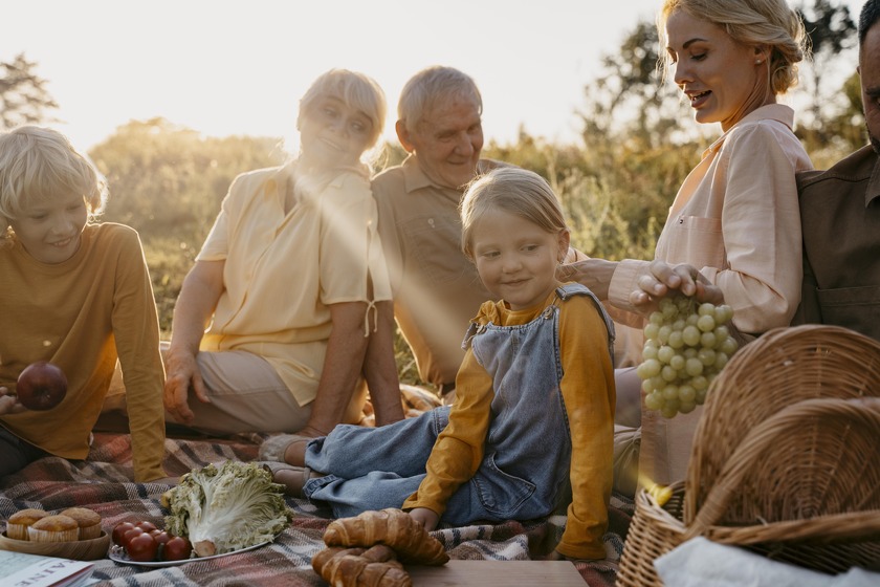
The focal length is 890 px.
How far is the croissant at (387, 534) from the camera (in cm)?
261.1
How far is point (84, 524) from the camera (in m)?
2.92
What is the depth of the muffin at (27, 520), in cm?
282.6
